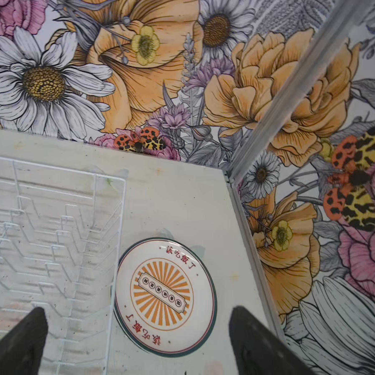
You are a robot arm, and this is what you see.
Q1. which one is more distant the metal corner post located at (275,107) or the spot at (128,189)
Options: the metal corner post located at (275,107) | the spot at (128,189)
A1. the metal corner post located at (275,107)

Q2. which one is more distant the spot at (230,152) or the spot at (339,124)
Options: the spot at (230,152) | the spot at (339,124)
A2. the spot at (230,152)

Q3. What's the camera depth reading for the spot at (356,289)?
Options: 61.1 centimeters | 38.5 centimeters | 97.1 centimeters | 24.2 centimeters
A3. 38.5 centimeters

Q4. Along the viewing direction, how far away is the spot at (258,114)?
Options: 37.4 centimeters | 61.2 centimeters
A4. 61.2 centimeters

Q5. Report the depth value at the spot at (88,287).
Options: 33.1 centimeters | 47.3 centimeters | 23.2 centimeters | 16.3 centimeters
A5. 33.1 centimeters

Q6. How far into the scene is the spot at (141,289), counting from the camera?
Options: 34.0 centimeters | 23.1 centimeters
A6. 34.0 centimeters

Q7. How far would I have to move to get from the spot at (128,189) to the metal corner post located at (275,107) in a straight line?
Options: 28.5 centimeters | 40.4 centimeters | 57.3 centimeters
A7. 40.4 centimeters

